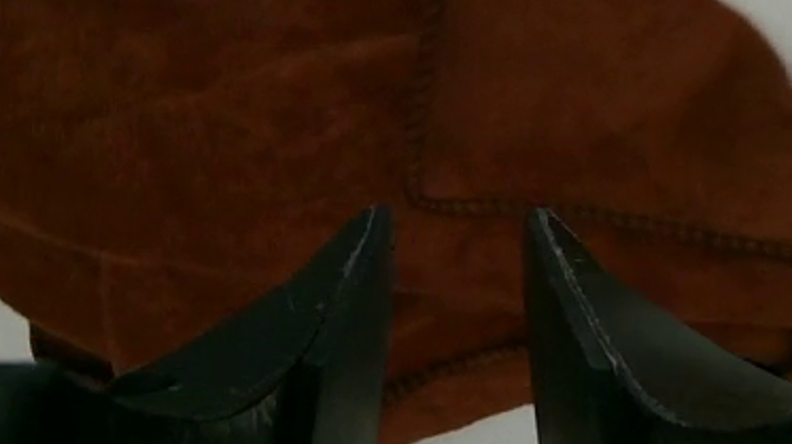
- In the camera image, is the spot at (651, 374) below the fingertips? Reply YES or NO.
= YES
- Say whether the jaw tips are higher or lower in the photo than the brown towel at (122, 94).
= lower
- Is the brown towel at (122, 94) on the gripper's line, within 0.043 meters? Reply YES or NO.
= NO
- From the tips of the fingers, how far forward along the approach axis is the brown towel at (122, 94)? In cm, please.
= 6.8
